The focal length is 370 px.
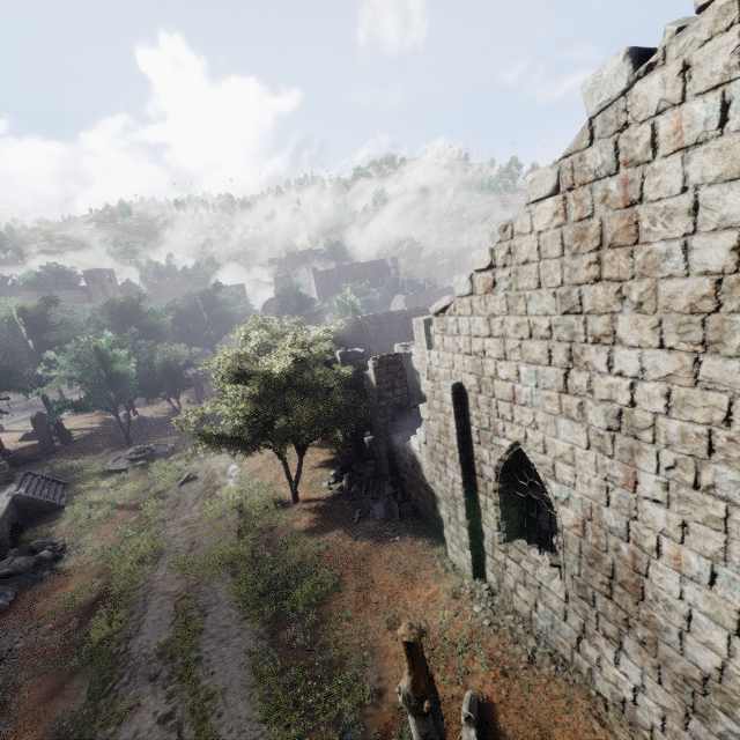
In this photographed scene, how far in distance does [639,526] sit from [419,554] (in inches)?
306

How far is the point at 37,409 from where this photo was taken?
4703 cm

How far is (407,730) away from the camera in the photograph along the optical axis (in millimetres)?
7270

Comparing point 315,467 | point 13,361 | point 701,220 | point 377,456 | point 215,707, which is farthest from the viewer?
point 13,361

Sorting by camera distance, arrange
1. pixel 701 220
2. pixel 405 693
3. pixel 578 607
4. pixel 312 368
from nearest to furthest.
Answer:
pixel 701 220 < pixel 405 693 < pixel 578 607 < pixel 312 368

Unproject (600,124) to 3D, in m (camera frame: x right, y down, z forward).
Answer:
(3.12, -3.32, 5.00)

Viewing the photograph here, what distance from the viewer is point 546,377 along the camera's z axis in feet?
22.8

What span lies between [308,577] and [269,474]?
374 inches

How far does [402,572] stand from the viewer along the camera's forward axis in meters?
11.5

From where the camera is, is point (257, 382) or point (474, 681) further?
point (257, 382)

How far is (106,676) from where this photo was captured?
9.61 m

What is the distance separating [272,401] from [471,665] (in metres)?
9.62

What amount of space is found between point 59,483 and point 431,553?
23673 millimetres

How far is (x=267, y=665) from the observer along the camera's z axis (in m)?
9.19

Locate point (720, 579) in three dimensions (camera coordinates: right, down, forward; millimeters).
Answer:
(4676, 2796, 4930)

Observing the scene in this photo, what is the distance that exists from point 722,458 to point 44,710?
49.3 ft

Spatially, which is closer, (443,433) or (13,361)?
(443,433)

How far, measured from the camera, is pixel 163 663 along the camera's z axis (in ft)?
31.9

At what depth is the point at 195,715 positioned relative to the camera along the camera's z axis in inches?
326

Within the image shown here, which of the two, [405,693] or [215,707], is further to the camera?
[215,707]

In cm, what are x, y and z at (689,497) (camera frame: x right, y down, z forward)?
(438, 175, 507)

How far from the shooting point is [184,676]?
9148mm

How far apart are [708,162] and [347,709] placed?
10.9 metres
